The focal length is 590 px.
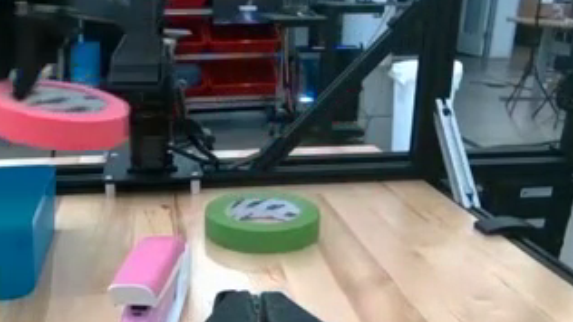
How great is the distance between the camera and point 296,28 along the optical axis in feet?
12.319

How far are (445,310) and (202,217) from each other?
0.286 meters

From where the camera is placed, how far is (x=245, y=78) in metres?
3.840

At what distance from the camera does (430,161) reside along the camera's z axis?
797mm

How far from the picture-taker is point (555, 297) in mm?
509

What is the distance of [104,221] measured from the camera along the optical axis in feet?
2.065

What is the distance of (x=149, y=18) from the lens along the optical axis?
26.33 inches

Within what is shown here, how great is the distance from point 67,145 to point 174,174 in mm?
306

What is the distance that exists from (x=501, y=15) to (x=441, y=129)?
425.7cm

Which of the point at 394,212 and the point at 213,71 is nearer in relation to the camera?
the point at 394,212

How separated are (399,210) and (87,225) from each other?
353 mm

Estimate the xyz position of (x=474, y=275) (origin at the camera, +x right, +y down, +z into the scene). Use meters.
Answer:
(0.165, 0.103, 0.540)

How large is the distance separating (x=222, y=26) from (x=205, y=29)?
0.105 m

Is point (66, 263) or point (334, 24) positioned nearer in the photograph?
point (66, 263)

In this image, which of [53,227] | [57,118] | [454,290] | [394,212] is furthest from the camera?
[394,212]

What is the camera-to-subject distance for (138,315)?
333 millimetres

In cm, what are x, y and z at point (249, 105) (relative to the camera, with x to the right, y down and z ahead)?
(-25.3, -35.2, 385.6)

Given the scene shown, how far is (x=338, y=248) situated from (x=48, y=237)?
0.288 meters

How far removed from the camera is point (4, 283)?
0.448 meters

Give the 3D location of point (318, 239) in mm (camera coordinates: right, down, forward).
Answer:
(31, 81, 603)

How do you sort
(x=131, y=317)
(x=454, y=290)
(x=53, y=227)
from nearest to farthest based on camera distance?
(x=131, y=317) → (x=454, y=290) → (x=53, y=227)

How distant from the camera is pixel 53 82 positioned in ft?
1.750

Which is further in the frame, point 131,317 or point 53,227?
point 53,227
